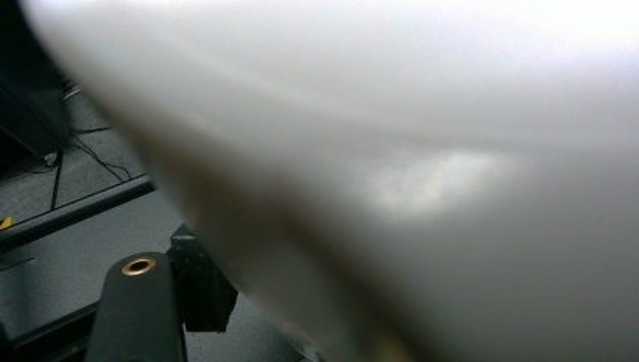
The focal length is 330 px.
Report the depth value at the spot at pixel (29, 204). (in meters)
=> ~1.41 m
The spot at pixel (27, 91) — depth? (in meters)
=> ~1.56 m
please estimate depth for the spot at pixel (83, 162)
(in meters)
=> ~1.54 m
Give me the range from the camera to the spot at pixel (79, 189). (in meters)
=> ~1.45 m
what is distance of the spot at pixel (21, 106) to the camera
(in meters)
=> ~1.45 m
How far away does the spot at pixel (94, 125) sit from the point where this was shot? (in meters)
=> ~1.71 m
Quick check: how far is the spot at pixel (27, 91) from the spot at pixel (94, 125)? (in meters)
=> ~0.30 m
